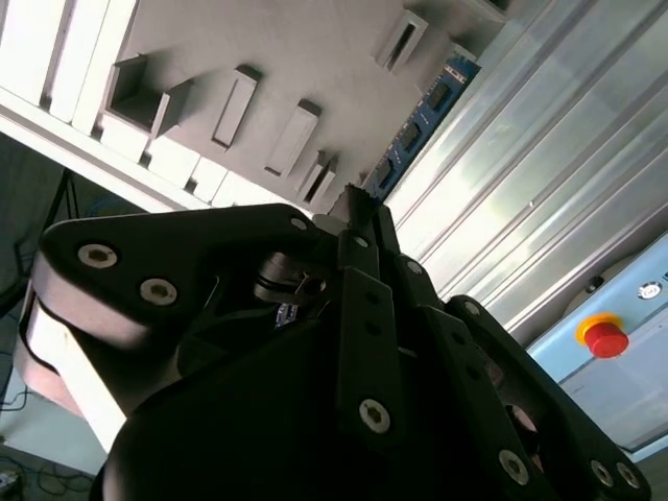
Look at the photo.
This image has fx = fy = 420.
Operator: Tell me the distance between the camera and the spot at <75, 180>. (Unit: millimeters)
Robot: From the viewpoint of this photo, the spot at <75, 180> is 1250 mm away.
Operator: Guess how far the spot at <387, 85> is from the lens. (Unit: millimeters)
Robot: The camera is separated from the spot at <387, 85> by 281 mm.
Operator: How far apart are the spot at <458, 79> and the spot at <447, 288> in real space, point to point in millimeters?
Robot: distance from the spot at <458, 79> to the spot at <447, 288> is roughly 263 mm
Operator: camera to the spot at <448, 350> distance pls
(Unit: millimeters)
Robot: The depth of the spot at <448, 350> is 91 mm.
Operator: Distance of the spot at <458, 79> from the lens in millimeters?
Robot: The camera depth at the spot at <458, 79> is 141 mm.
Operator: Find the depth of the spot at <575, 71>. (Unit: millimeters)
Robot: Along the camera's viewing axis, the spot at <575, 71> is 277 mm out.
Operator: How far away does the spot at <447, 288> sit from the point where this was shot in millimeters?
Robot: The camera is separated from the spot at <447, 288> by 379 mm.
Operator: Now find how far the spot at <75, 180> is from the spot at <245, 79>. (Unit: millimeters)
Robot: A straight line from the spot at <245, 79> to the spot at <75, 180> would be 1221 mm long.
